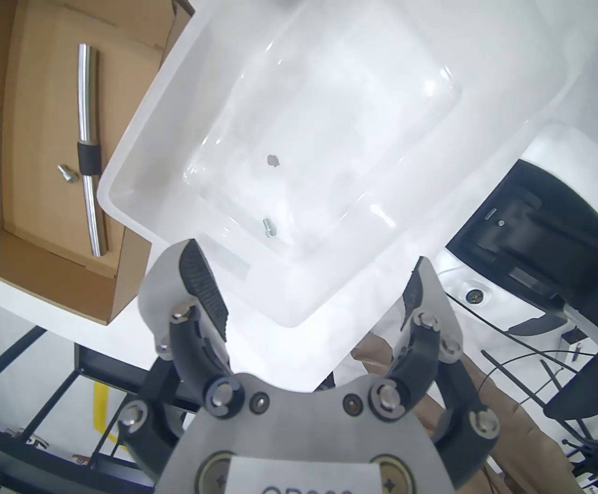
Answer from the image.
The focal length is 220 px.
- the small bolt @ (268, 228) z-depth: 27.3 centimeters
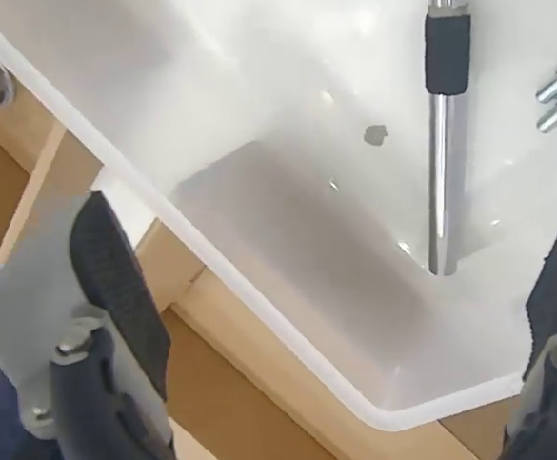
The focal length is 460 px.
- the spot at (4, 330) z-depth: 9.2 centimeters
